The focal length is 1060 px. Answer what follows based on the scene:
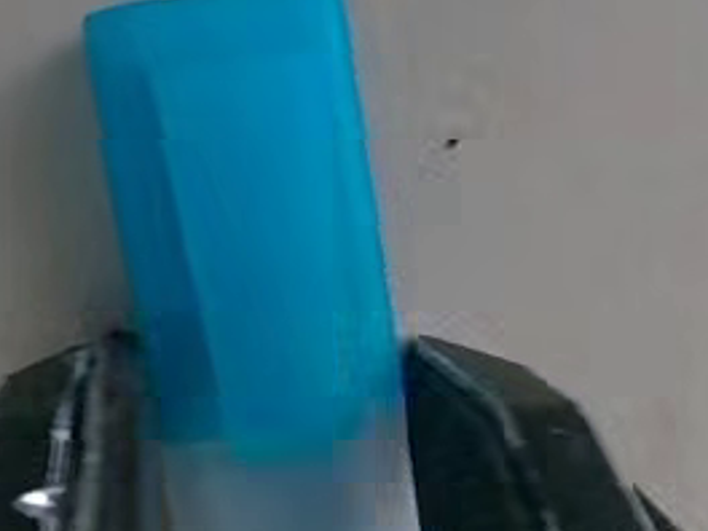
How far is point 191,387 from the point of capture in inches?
3.53

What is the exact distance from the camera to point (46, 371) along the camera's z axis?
8.4 cm

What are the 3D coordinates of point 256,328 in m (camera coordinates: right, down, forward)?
(-0.008, 0.005, 0.088)

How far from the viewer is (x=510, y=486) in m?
0.075

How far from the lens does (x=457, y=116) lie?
4.35 inches

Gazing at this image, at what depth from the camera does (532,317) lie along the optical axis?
0.378ft

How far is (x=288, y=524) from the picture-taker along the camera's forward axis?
94 millimetres

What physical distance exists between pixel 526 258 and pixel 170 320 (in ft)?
0.138

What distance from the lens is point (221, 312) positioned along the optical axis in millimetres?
88

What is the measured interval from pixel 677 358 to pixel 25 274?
0.230 feet

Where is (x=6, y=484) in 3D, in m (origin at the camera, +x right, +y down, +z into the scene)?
(-0.023, 0.015, 0.068)

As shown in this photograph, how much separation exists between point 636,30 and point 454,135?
0.075 feet

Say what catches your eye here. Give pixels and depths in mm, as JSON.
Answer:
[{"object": "blue cap", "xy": [242, 199], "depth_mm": 87}]

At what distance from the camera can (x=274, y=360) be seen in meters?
0.089

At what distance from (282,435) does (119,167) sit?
0.087 ft

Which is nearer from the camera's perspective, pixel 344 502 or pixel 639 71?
pixel 344 502
